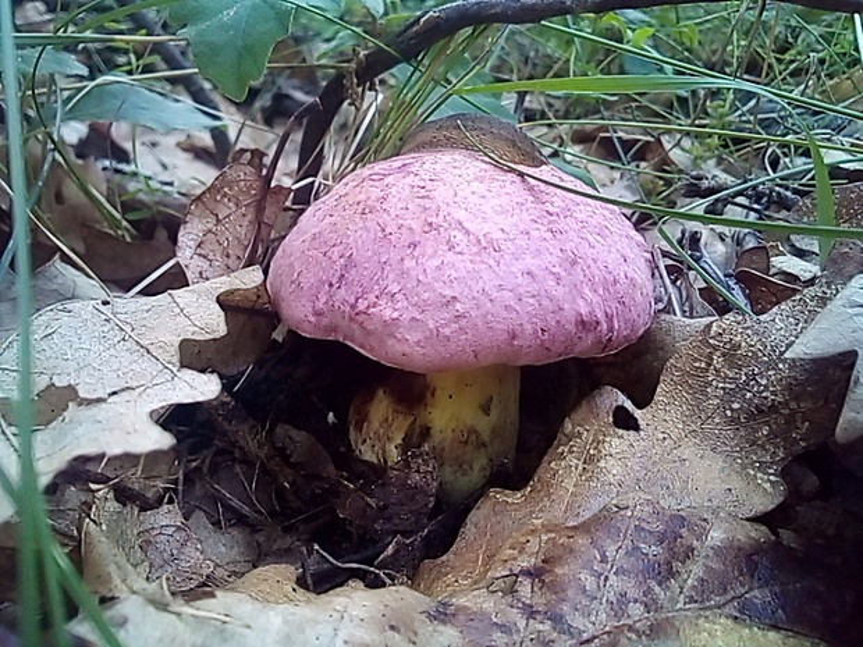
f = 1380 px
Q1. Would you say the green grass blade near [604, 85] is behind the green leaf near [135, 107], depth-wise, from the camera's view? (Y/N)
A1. N

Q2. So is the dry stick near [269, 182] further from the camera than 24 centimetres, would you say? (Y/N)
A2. Y

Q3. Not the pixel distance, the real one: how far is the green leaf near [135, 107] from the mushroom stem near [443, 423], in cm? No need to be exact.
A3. Best guess: 13 centimetres.

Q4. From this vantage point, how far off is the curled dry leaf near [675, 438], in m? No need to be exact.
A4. Its depth is about 0.29 metres.

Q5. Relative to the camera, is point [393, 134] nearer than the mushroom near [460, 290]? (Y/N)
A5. N

